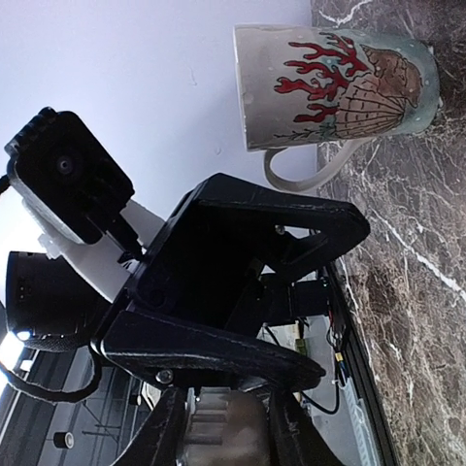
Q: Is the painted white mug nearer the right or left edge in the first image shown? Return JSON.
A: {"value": "right"}
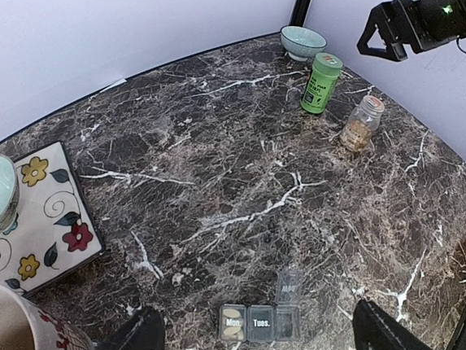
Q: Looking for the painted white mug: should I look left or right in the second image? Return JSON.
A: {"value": "left"}
